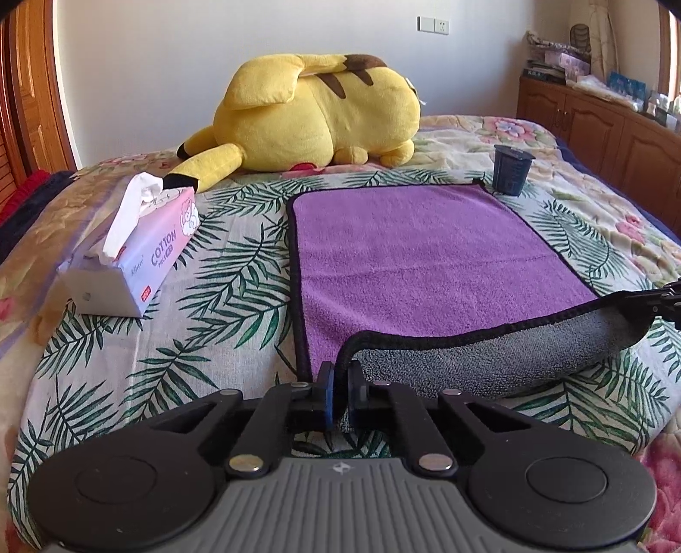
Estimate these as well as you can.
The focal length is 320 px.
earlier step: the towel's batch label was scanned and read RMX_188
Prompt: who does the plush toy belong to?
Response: i can't tell who owns it from a photo.

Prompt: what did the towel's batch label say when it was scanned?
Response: it read RMX_188.

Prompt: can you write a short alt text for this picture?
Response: a black gripper folds over the edge of a towel on a bed, with a plush toy and a tissue box nearby.

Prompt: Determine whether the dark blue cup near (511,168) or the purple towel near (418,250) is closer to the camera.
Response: That's the purple towel.

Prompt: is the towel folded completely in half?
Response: no, only the near edge is being lifted and turned over.

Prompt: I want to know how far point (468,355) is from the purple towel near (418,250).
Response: 5.3 inches

